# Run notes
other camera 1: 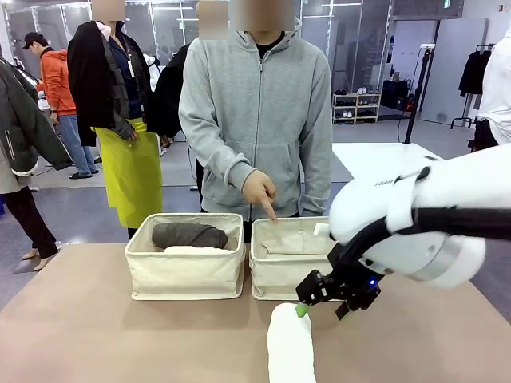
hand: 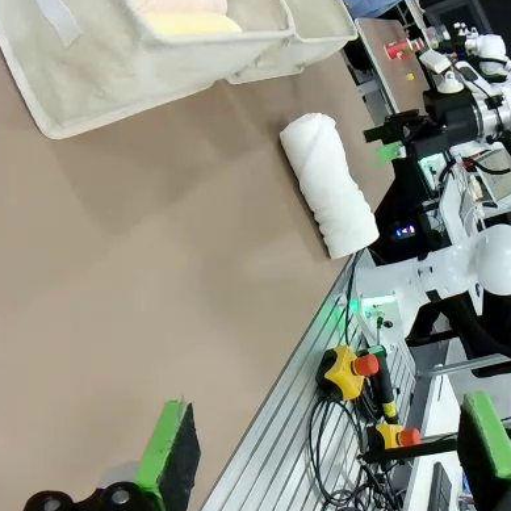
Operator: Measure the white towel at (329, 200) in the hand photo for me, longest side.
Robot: It's about 20.5 centimetres long.
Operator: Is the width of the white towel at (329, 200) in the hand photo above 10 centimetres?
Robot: no
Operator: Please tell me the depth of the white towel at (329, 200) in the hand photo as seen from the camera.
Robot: Maybe 66.4 centimetres.
